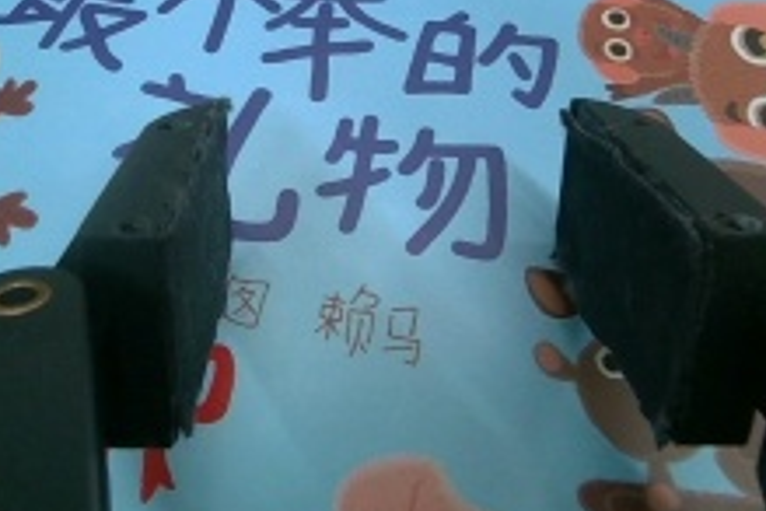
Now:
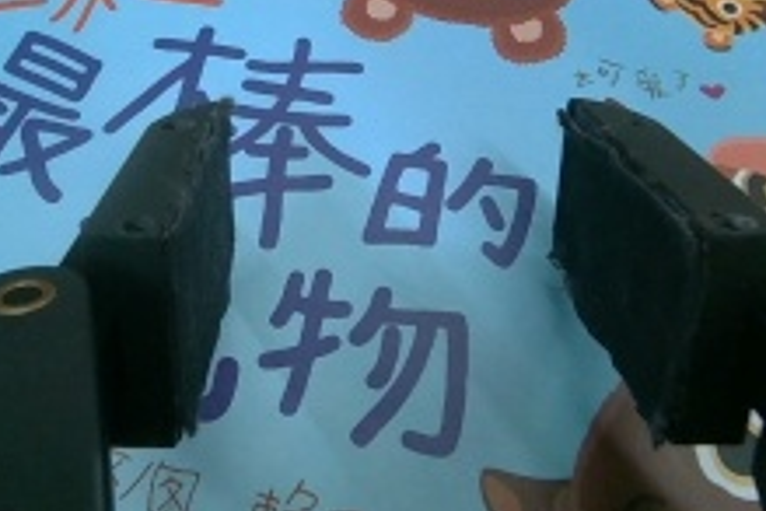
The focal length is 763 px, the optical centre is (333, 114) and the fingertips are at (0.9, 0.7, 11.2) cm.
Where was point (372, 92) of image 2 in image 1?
out of view
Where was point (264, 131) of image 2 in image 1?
[307, 7]
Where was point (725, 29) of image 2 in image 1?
out of view
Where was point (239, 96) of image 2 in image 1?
out of view
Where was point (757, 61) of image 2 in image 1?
out of view
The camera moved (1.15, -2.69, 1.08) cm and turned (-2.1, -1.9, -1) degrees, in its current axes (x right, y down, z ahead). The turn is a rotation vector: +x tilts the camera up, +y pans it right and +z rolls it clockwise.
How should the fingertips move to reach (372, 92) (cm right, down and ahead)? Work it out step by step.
In image 1: out of view, so can't triangulate
Estimated depth ~ 12.7 cm
Right of the camera = (x - centre x) * depth / focal length = (372 - 333) * 12.7 / 763 = 0.6 cm
Down from the camera = (y - centre y) * depth / focal length = (92 - 114) * 12.7 / 763 = -0.4 cm
Offset = (right, down, depth) - fingertips = (0.6, -0.4, 12.7) - (0.9, 0.7, 11.2) = (-0.3, -1.1, 1.5) cm
Is that point where the fingertips would close? no
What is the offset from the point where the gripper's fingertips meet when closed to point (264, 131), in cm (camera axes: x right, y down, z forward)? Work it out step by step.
In image 1: (307, 7)
Lens distortion: small
With the camera's turn undone = (307, 7) rotated by (2.1, 1.9, 1) degrees = (334, -22)
Disparity in y = -22 - 131 = -153 px
Pixels from centre = -22 - 114 = -136 px
Depth = (focal length * move down - pixels from centre * move ahead) / disparity = (763 * (-2.69) - (-136) * 1.08) / (-153) = (-2052.47 - (-146.88)) / (-153) = -1905.59 / (-153) = 12.5 cm
Right of the camera = (x - centre x) * depth / focal length = (264 - 333) * 12.5 / 763 = -1.1 cm
Down from the camera = (y - centre y) * depth / focal length = (131 - 114) * 12.5 / 763 = 0.3 cm
Offset = (right, down, depth) - fingertips = (-1.1, 0.3, 12.5) - (0.9, 0.7, 11.2) = (-2.0, -0.4, 1.3) cm
Is that point where the fingertips would close? maybe
